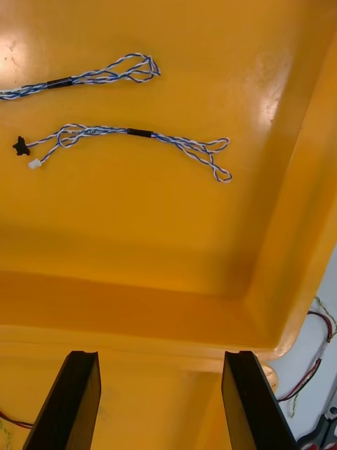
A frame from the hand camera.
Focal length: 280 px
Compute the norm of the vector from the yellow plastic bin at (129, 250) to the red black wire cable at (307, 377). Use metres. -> Roughly 0.286 m.
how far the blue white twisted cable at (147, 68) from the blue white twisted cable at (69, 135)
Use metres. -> Just about 0.080 m.
